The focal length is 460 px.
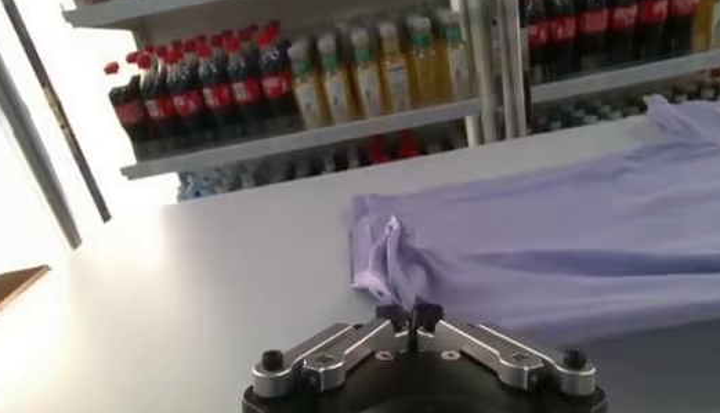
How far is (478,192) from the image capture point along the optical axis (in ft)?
1.448

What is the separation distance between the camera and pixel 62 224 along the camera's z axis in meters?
1.929

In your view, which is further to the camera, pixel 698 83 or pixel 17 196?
pixel 17 196

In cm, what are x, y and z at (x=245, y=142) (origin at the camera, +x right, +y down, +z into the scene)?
(-27.1, -15.1, 109.6)

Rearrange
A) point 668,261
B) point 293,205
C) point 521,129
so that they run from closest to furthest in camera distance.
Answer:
1. point 668,261
2. point 293,205
3. point 521,129

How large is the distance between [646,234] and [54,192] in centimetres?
211.3

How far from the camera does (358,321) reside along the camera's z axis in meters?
0.324

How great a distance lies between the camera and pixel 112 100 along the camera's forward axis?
3.529 ft

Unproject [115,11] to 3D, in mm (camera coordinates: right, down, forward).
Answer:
(-535, -426, 1011)

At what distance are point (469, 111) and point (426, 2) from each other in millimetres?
452

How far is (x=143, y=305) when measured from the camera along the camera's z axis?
0.397m

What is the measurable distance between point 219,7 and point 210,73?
0.377 meters

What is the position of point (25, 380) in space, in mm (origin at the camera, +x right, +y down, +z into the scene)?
(-238, 124, 335)

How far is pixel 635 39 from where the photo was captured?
1.041m

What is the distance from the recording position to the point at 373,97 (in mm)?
1076

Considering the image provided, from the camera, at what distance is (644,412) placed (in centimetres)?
21.8

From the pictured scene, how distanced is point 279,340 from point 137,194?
5.713 feet

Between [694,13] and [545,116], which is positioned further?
[545,116]

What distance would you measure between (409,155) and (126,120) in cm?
68.4

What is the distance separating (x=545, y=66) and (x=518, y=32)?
195 millimetres

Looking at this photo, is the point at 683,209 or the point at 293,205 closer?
the point at 683,209

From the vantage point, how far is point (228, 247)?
46.5 cm

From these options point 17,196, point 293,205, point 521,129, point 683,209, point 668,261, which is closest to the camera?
point 668,261
